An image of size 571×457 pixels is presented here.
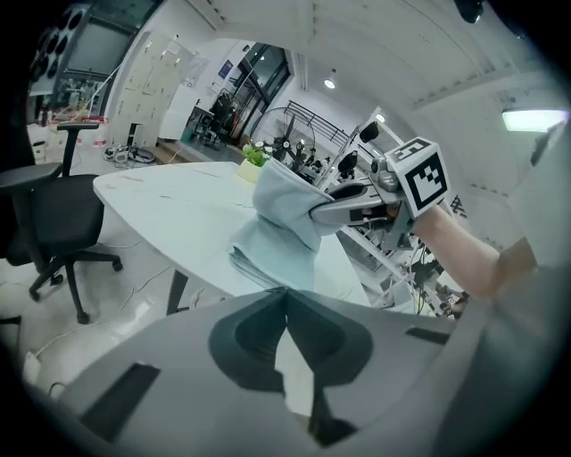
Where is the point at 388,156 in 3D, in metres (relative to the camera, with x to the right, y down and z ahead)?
(0.144, -0.096, 0.149)

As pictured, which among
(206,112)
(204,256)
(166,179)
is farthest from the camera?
(206,112)

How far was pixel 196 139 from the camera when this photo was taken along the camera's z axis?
2681mm

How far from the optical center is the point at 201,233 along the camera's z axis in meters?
0.21

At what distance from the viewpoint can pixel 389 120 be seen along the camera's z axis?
404.7cm

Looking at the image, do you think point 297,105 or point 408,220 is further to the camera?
point 297,105

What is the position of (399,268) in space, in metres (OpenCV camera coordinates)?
(2.037, 0.762, 1.925)

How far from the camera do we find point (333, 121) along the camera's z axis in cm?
564.2

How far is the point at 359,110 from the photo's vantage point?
16.182ft

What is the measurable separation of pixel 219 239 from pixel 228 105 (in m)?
4.08

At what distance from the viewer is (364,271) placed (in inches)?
85.48

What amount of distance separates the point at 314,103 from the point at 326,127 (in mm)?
1476

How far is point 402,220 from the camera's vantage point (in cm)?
13.7

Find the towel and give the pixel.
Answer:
[272,224]

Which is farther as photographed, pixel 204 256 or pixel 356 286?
pixel 356 286

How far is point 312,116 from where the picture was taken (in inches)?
226.24

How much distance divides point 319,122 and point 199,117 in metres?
5.77

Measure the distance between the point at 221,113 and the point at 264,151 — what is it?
12.211ft
